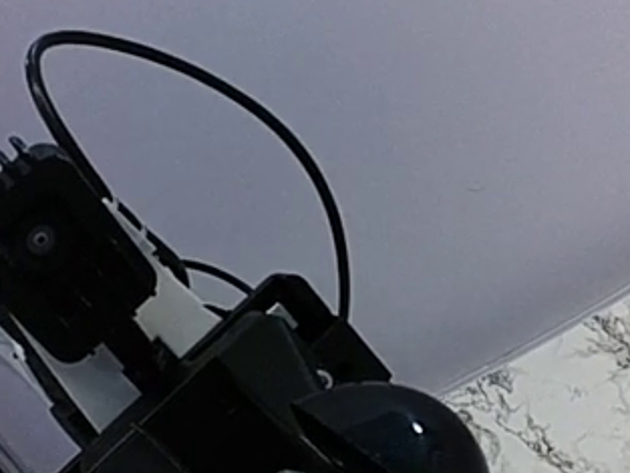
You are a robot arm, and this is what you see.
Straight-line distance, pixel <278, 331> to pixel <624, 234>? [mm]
647mm
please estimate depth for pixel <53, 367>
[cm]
18.4cm
